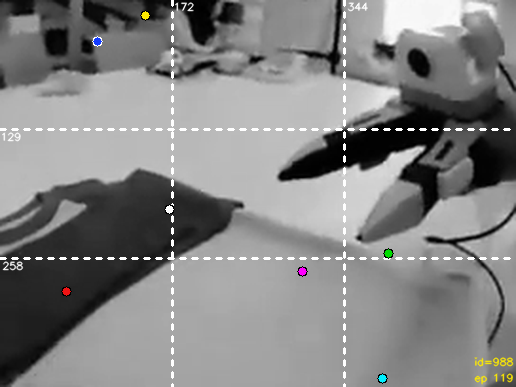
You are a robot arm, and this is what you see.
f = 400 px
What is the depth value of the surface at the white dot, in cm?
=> The depth is 39.5 cm.
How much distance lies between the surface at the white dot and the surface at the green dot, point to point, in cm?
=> Best guess: 22.2 cm.
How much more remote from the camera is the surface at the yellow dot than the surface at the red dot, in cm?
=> It's 338.9 cm deeper.
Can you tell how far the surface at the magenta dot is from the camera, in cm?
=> Looks like 33.2 cm.
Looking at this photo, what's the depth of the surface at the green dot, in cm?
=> 38.2 cm.
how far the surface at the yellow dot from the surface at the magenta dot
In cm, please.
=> The distance is about 396.4 cm.
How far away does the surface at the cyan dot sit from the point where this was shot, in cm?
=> It's roughly 23.1 cm from the lens.
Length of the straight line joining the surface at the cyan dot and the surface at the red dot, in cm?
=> 22.5 cm or so.
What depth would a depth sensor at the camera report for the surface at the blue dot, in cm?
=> Depth: 136.6 cm.
